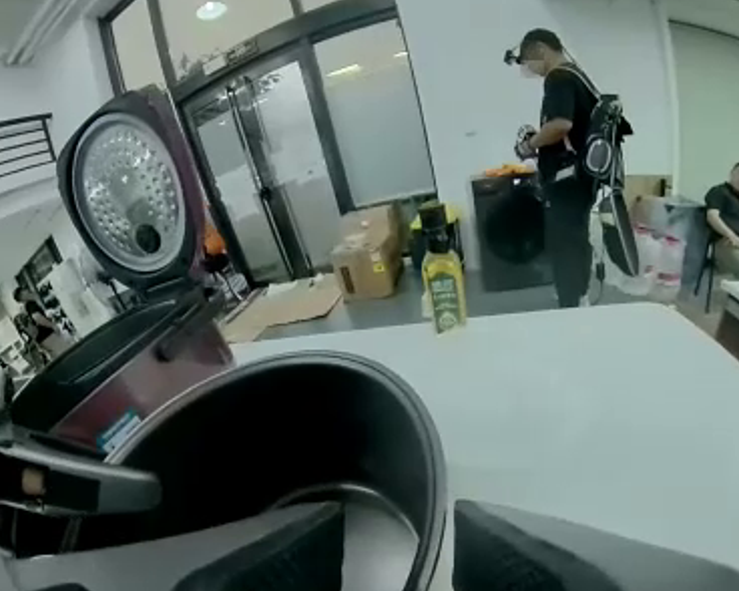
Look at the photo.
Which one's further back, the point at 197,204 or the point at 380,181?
the point at 380,181
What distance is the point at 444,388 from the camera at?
356mm
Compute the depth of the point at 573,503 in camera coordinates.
178mm
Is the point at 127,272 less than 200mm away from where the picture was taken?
no
